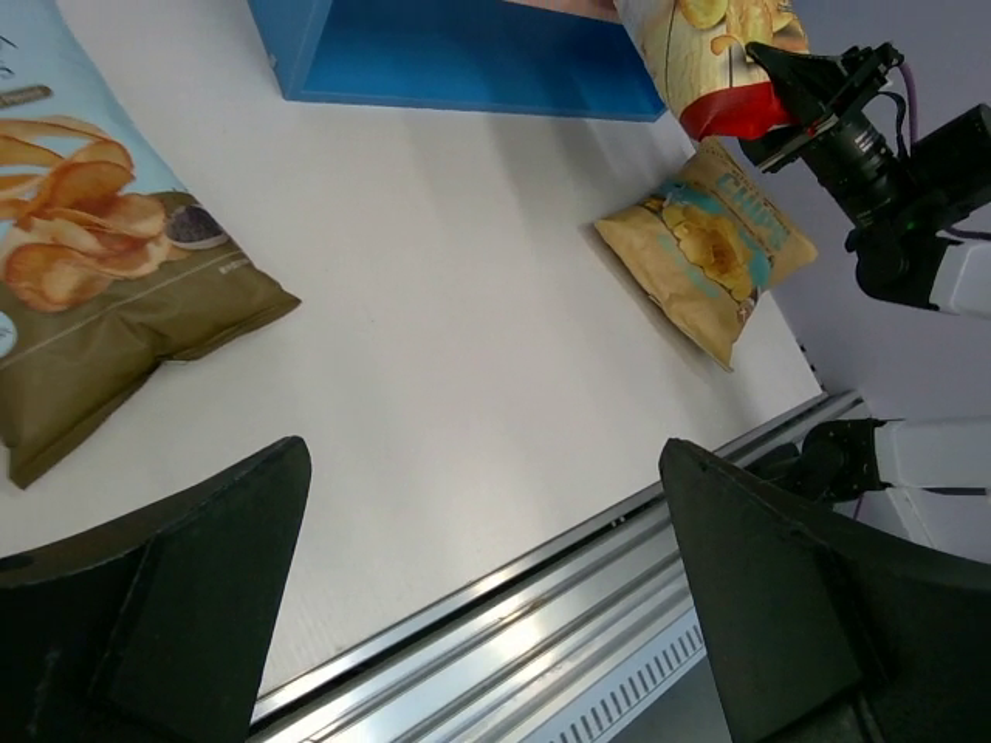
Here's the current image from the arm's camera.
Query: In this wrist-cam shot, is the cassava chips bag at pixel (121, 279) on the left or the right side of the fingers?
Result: left
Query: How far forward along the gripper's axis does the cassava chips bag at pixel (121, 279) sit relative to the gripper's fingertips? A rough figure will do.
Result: roughly 17 centimeters
